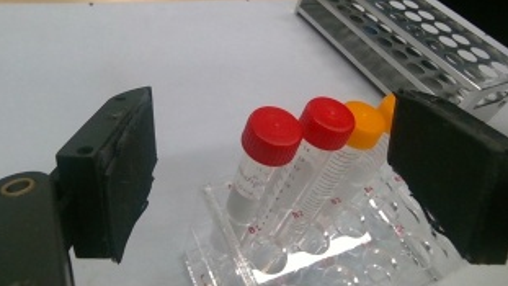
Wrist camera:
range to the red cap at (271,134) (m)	0.125
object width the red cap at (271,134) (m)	0.019
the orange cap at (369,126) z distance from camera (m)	0.150
